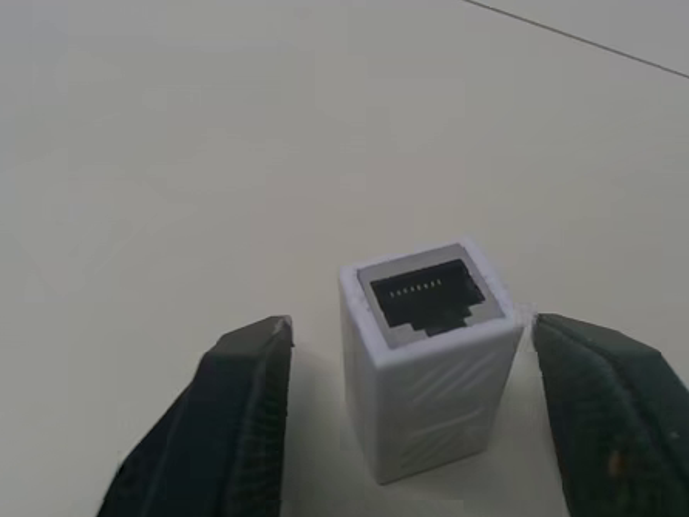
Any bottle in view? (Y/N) N
How far away from the viewer does the spot at (553, 500) sit? Say it as you would aloud. Ninety-two millimetres
Point to the white coupler. (425, 357)
